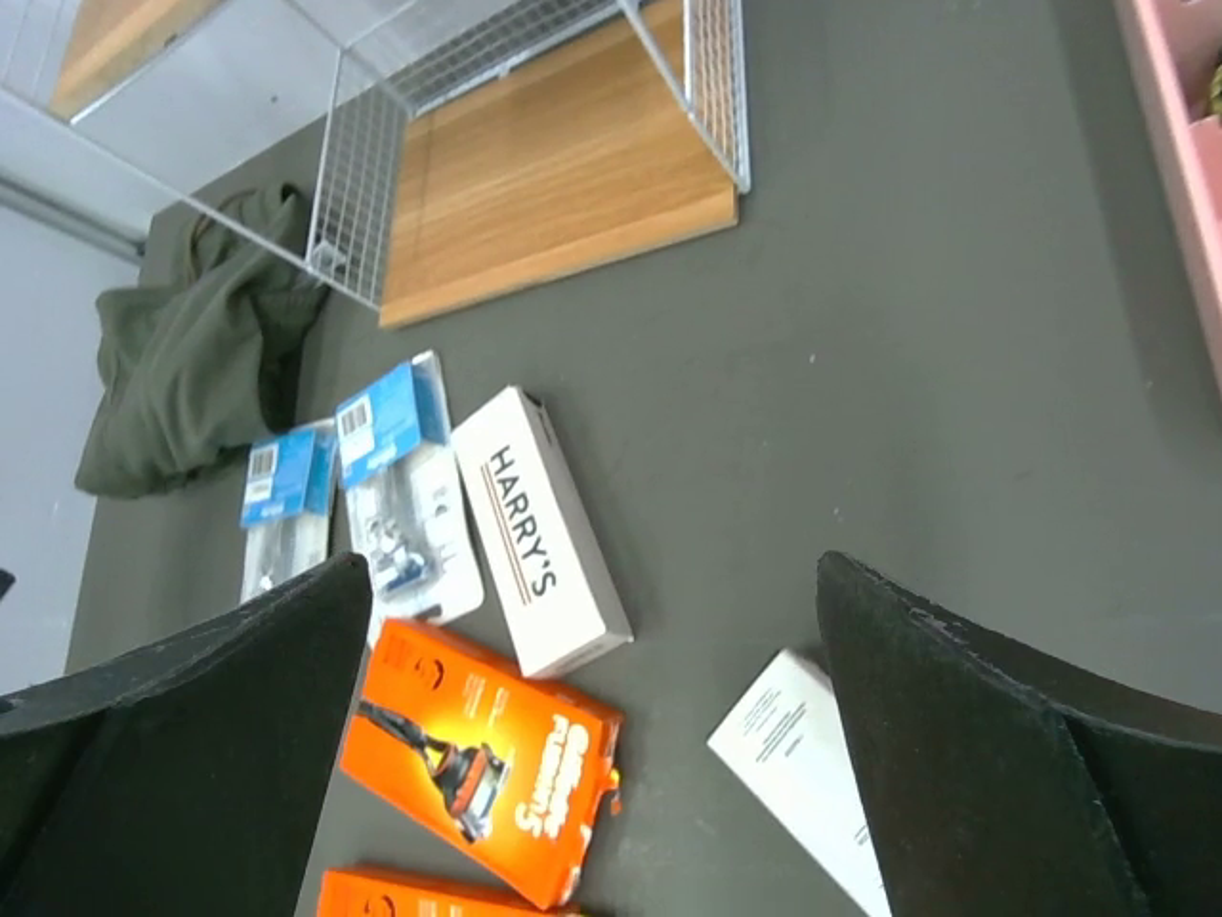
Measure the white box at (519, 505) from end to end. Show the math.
Actual size ~ 16.8 cm
Edge pixels: (482, 408), (581, 663)
Size in pixels = sqrt((581 - 482)**2 + (663 - 408)**2) = 274 px
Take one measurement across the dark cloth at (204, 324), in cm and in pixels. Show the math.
Actual size ~ 24.3 cm
Edge pixels: (162, 489), (229, 230)
Size in pixels = sqrt((229 - 162)**2 + (489 - 230)**2) = 268 px
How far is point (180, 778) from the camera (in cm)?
8.2
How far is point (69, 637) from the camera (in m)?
0.758
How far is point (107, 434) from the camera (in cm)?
59.5
